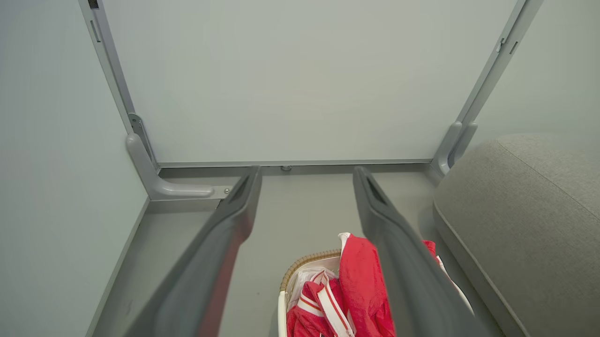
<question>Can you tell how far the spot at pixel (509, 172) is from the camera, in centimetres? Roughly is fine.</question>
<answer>43 centimetres</answer>
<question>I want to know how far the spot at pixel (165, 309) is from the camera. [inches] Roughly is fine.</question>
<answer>2 inches</answer>
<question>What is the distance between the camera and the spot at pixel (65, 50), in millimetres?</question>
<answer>301 millimetres</answer>
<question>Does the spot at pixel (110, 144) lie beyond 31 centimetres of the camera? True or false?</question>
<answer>true</answer>
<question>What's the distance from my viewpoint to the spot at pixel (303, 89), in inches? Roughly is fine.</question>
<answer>24 inches</answer>
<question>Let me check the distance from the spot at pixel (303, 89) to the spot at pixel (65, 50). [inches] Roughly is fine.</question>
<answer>18 inches</answer>
